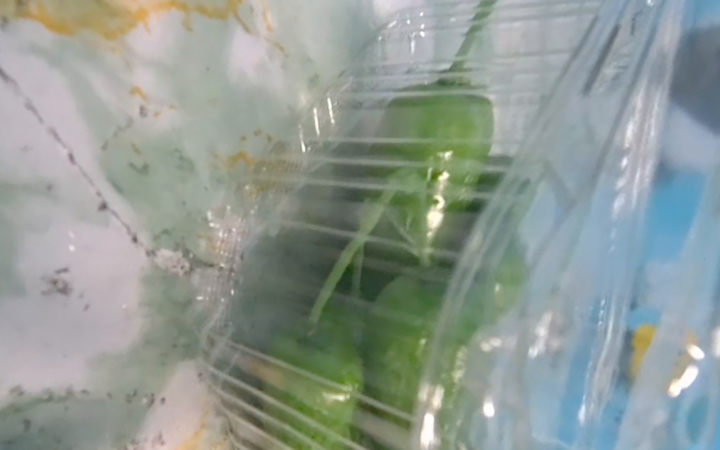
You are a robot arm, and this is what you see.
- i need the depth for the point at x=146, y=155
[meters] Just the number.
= 0.093
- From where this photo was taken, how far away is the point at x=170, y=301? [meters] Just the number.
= 0.103
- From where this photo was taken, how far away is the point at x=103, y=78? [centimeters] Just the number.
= 8.4
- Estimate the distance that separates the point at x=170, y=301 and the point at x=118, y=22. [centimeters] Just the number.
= 4.2
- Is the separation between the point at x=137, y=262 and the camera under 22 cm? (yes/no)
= yes
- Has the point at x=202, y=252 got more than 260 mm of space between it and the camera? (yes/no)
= no
